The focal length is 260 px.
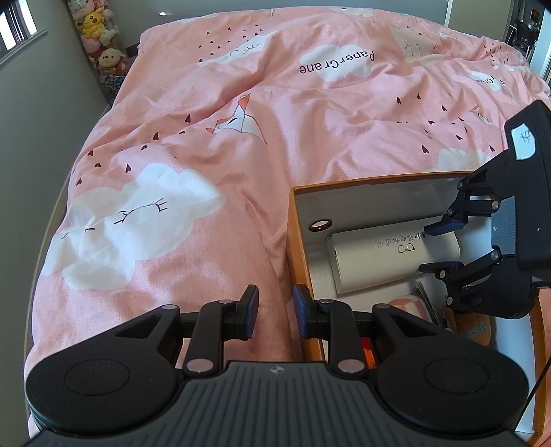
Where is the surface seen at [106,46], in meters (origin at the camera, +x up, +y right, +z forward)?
(1.175, -1.091, 1.041)

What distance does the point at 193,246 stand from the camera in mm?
195

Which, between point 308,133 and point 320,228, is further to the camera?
point 308,133

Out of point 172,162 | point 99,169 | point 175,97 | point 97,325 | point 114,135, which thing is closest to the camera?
point 97,325

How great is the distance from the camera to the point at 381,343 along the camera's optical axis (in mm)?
79

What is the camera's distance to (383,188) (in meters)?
0.19

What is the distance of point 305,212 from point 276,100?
27.1 centimetres

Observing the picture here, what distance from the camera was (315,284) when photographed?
25.9 cm

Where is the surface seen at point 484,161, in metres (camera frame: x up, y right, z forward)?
(0.119, 0.364, 0.327)

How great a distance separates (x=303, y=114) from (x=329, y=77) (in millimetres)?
163

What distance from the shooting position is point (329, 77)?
0.44 meters

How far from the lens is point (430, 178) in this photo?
18.5 centimetres

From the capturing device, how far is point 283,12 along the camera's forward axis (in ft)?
2.15

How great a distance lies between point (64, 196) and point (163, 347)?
1543 millimetres

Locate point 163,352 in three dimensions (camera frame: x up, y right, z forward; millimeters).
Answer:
(-39, -36, 69)

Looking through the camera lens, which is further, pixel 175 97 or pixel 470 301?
pixel 175 97

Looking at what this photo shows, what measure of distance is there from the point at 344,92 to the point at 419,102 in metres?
0.16

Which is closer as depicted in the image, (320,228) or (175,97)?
(320,228)

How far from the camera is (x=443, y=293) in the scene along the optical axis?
0.24 metres

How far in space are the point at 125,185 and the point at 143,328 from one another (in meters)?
0.25

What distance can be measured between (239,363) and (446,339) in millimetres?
63

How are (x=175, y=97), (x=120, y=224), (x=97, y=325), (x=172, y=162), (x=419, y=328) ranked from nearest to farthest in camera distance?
(x=419, y=328), (x=97, y=325), (x=120, y=224), (x=172, y=162), (x=175, y=97)

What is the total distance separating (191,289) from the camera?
0.17 metres
